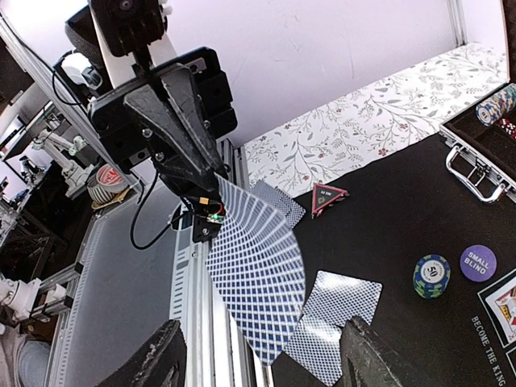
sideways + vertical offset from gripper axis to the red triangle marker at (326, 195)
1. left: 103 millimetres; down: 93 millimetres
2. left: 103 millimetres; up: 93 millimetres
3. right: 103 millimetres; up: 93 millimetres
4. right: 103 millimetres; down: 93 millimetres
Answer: 4. right: 103 millimetres; down: 93 millimetres
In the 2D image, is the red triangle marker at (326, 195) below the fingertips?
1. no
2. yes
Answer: 1. no
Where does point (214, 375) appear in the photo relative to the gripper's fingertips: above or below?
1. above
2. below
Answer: 2. below
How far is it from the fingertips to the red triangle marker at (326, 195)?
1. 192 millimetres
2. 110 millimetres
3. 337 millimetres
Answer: 3. 337 millimetres
